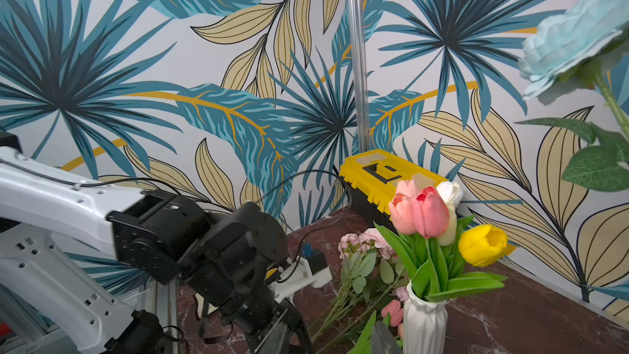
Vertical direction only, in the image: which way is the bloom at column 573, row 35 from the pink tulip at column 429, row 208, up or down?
up
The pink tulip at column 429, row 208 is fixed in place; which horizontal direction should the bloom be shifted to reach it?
left
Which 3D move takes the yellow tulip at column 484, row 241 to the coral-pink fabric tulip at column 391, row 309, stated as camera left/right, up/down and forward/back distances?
left: 2.6 cm; down: 16.3 cm; forward: 23.4 cm
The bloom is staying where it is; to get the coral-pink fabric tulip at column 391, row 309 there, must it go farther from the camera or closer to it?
closer
